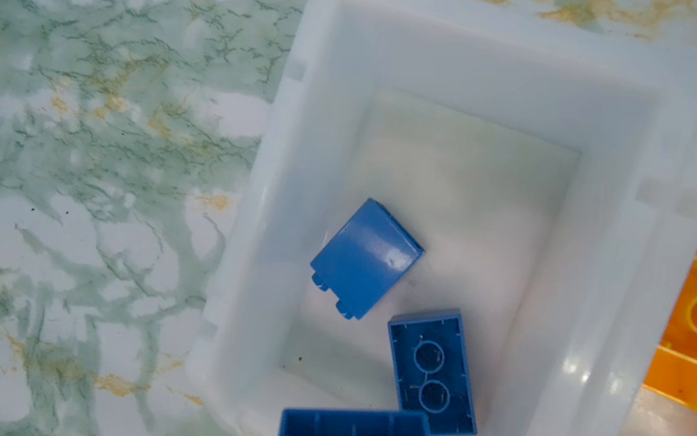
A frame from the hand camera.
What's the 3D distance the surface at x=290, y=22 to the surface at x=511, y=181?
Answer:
~13.7 cm
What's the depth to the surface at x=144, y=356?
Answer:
~24.4 cm
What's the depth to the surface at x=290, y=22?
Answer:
~23.5 cm
